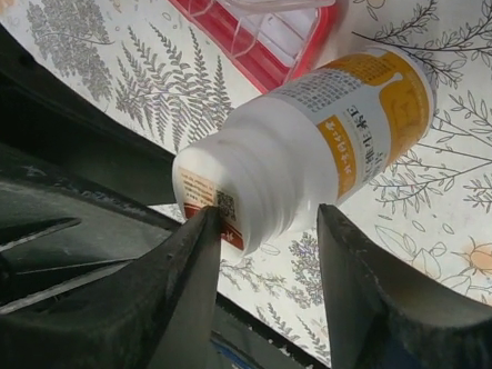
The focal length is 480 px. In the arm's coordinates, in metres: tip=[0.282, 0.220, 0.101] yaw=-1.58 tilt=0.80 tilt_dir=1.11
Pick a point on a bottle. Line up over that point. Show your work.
Bottle: at (310, 139)
Spot straight below the gripper: (268, 212)
Gap right in the picture ~ 0.000 m
Gap up in the picture ~ 0.017 m
Picture right, in the arm's axes = (cos(yaw), sin(yaw)) = (cos(-1.58), sin(-1.58)) = (-0.009, -1.000)
Picture up, in the arm's axes = (-sin(yaw), cos(yaw)) = (1.000, -0.009)
Move = gap right * picture right + gap up * picture up = 0.000 * (-0.009, -1.000) + 0.017 * (1.000, -0.009) = (0.017, 0.000) m
Goal = tip + move = (0.282, 0.220) + (0.017, 0.000) = (0.299, 0.220) m
Length of the move = sqrt(0.017**2 + 0.000**2) = 0.017 m
Lined up before moving (within 0.02 m)? 0.017 < 0.02, so yes
